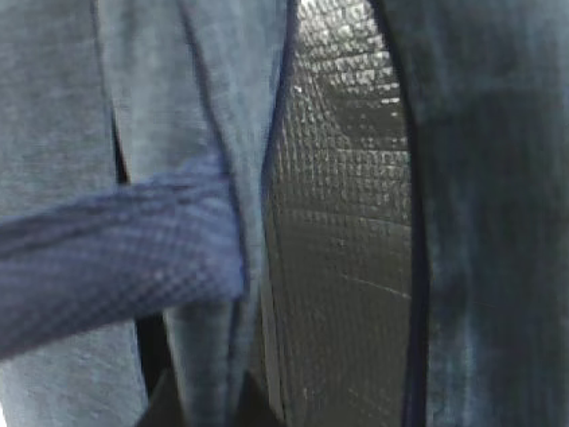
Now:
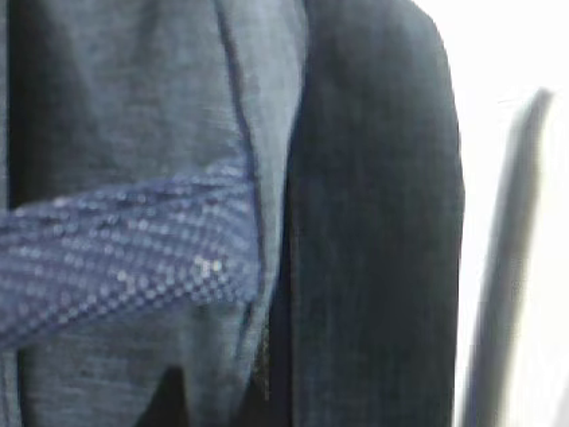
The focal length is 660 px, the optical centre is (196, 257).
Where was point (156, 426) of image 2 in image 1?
on the gripper
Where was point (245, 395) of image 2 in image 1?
on the gripper
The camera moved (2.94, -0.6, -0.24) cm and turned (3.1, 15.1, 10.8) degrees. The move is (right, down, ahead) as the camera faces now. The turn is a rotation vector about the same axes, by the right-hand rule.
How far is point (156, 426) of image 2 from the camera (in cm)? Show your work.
Same point in image 1: it moves with the camera, so can't triangulate
Estimated depth ≈ 9.6 cm
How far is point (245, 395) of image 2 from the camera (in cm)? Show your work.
Same point in image 1: it moves with the camera, so can't triangulate
Estimated depth ≈ 10.6 cm
